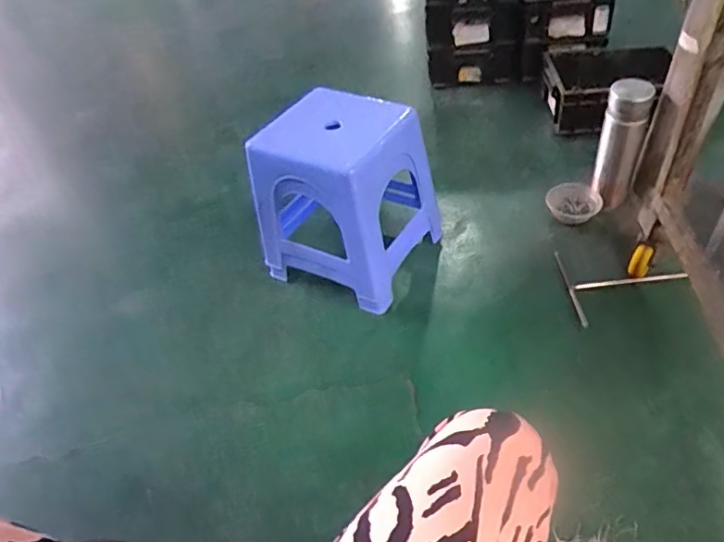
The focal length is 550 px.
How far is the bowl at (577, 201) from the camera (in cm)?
114.7
